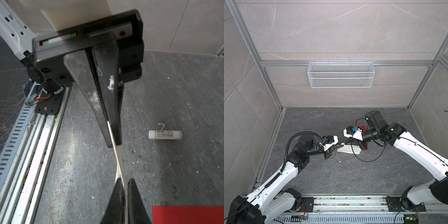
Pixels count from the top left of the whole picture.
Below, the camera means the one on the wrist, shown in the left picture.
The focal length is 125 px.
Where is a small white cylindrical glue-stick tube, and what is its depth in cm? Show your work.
Pixel: (165, 134)
Edge pixels: (148, 134), (181, 135)
Apparent size = √((181 − 148)² + (135 − 134)²) = 33 px
True size ≈ 10.3 cm
Distance = focal length × true size / apparent size = 125 × 10.3 / 33 = 39.0 cm
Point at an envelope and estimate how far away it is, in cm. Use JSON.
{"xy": [195, 214], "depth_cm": 30.8}
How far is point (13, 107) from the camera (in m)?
0.403
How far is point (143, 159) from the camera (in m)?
0.361
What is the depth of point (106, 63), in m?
0.106
